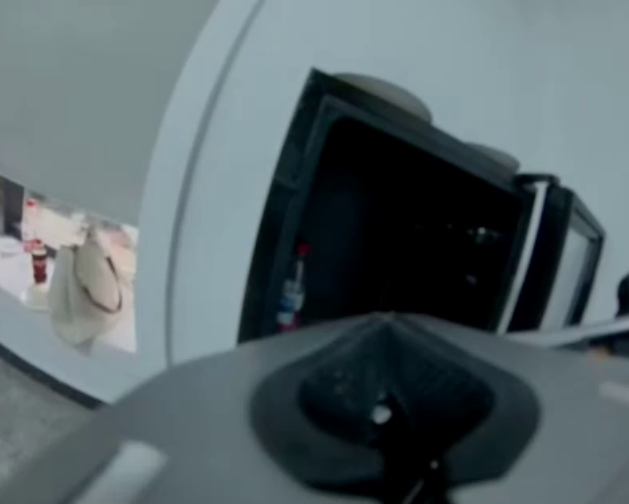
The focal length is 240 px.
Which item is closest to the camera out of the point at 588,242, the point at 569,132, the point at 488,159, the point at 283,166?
the point at 283,166

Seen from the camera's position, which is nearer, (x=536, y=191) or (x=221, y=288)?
(x=536, y=191)

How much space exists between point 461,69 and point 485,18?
1.013ft

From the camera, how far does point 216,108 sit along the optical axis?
51.5cm

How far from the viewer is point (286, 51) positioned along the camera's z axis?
0.481 metres

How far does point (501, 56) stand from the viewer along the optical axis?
19.36 inches

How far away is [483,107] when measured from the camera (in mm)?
543

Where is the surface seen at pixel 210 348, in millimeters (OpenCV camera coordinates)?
(-284, 263, 660)

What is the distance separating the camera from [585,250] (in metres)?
0.347

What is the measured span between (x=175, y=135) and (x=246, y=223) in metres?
0.264

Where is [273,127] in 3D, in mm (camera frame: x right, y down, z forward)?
(-109, -287, 533)

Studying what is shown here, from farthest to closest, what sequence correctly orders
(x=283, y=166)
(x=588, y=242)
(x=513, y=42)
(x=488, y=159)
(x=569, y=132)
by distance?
(x=513, y=42) > (x=569, y=132) > (x=588, y=242) > (x=488, y=159) > (x=283, y=166)

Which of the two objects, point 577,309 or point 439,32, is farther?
point 439,32

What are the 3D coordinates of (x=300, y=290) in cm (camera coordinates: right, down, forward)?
(-2.9, 8.0, 52.6)

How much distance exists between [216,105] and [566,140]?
1.006 m

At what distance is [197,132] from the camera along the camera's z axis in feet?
1.682

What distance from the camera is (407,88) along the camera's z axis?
0.518m

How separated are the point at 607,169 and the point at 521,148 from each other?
0.990 feet

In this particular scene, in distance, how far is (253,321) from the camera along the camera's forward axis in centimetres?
23.9

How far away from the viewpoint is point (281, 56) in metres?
0.484

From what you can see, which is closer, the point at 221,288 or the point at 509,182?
the point at 509,182

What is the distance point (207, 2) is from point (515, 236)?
39.63 inches

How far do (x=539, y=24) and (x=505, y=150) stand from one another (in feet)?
2.113
